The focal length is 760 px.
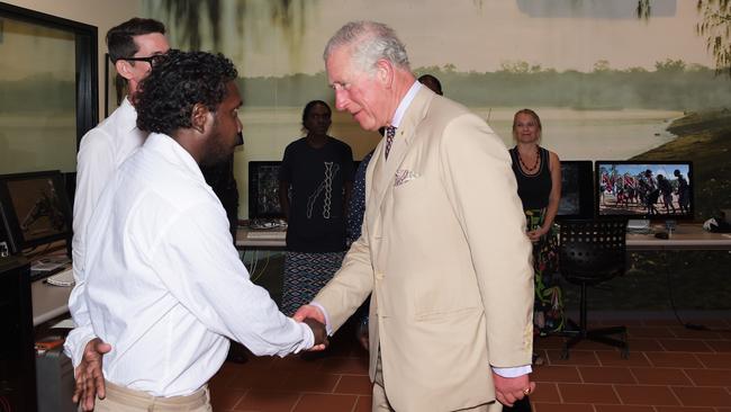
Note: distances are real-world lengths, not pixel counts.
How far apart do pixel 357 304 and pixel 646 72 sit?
4520mm

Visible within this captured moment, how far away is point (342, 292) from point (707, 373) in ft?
11.1

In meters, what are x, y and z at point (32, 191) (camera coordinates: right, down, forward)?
(-1.82, -0.08, 4.16)

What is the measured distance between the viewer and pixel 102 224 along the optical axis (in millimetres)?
1788

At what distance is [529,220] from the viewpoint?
204 inches

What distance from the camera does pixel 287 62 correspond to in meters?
6.43

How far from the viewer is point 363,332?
380cm

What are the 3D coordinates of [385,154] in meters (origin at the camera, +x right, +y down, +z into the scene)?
(0.06, -0.16, 2.33)

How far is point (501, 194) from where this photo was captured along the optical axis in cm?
196

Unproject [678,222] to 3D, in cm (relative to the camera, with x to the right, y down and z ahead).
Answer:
(249, 13, 606)

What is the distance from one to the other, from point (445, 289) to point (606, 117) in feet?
15.2

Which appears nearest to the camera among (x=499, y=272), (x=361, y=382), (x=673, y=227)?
(x=499, y=272)

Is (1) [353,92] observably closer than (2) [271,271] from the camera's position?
Yes

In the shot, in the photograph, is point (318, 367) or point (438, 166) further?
point (318, 367)

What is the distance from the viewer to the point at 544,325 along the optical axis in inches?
215

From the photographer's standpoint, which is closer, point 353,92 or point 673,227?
point 353,92

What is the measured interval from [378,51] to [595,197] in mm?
4120

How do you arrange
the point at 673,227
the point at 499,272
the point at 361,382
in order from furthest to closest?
1. the point at 673,227
2. the point at 361,382
3. the point at 499,272

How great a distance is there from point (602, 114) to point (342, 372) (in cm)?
304

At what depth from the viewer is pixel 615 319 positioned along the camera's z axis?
634cm

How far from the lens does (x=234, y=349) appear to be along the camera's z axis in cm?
520

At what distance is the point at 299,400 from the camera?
14.6 ft

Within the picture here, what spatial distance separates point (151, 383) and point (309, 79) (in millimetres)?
4908
